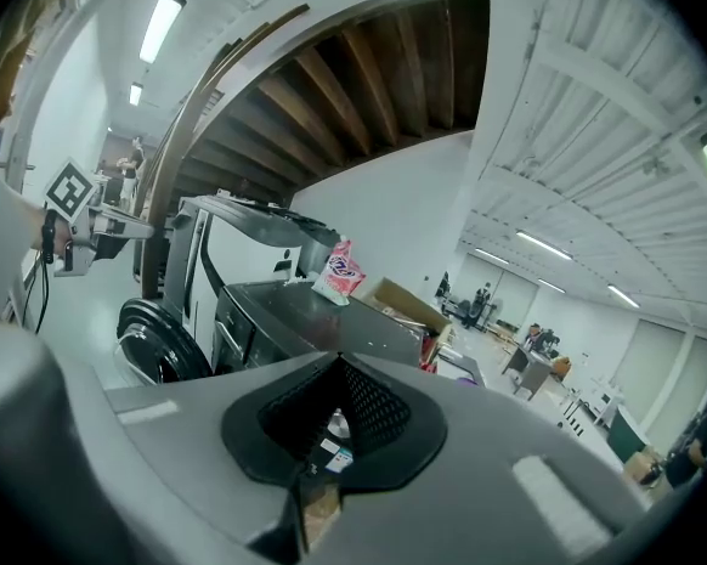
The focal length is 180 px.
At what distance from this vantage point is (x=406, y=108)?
1.04 m

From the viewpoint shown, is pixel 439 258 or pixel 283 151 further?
pixel 439 258

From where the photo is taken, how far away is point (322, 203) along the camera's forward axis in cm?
188.0

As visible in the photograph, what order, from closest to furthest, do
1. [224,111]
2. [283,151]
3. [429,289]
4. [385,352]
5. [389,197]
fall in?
1. [385,352]
2. [224,111]
3. [283,151]
4. [389,197]
5. [429,289]

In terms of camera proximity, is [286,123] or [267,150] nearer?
[286,123]

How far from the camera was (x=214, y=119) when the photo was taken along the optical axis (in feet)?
2.32

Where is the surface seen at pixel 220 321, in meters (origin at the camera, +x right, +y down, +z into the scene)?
(-0.396, 0.126, 0.472)

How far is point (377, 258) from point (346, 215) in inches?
21.28

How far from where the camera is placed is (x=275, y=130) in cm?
103.9

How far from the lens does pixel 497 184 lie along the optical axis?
1944 millimetres

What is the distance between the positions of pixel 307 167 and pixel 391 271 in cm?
131.0

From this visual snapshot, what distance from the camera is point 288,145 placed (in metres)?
1.21

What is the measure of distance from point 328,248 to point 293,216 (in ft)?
1.88

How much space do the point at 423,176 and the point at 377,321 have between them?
1.47 meters

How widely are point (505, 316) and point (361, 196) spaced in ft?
20.10

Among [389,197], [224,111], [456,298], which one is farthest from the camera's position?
[456,298]

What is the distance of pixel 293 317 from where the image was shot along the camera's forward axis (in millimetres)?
501

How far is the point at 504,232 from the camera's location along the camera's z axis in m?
3.34

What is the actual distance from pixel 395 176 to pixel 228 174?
5.500ft

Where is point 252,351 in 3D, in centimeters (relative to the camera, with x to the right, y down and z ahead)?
(-24.6, 17.6, 40.5)

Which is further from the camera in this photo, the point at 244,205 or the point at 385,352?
the point at 244,205

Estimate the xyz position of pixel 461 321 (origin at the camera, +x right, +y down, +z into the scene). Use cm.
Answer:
(343.3, 128.8, 546.2)

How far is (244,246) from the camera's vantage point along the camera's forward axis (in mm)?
668
